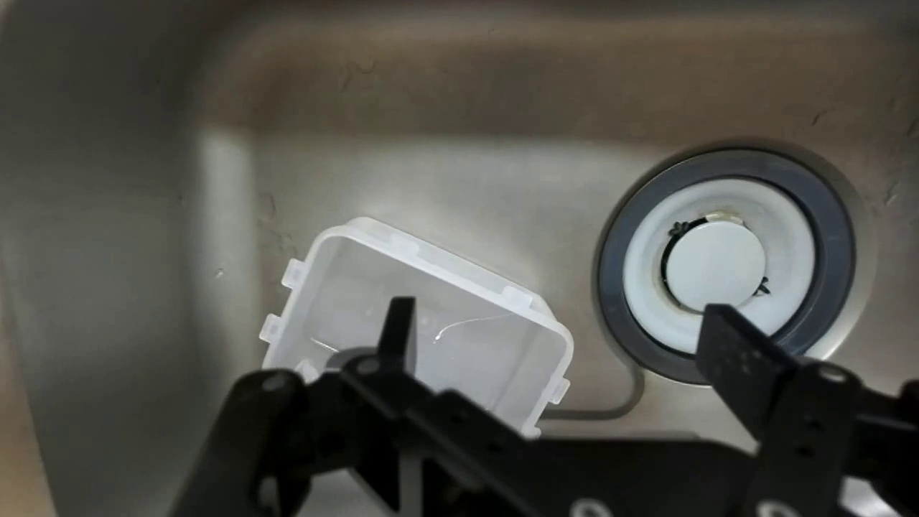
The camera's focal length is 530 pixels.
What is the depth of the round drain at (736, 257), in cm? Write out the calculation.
Actual span ≈ 18.7 cm
Opposite edges: (599, 300), (848, 223)
Span in the image = √((848 - 599)² + (300 - 223)²) = 261 px
Distance = focal length × actual span / span in the image = 530 × 18.7 / 261 = 38.0 cm
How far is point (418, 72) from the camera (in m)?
0.353
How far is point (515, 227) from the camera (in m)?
0.384
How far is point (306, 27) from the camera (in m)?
0.347
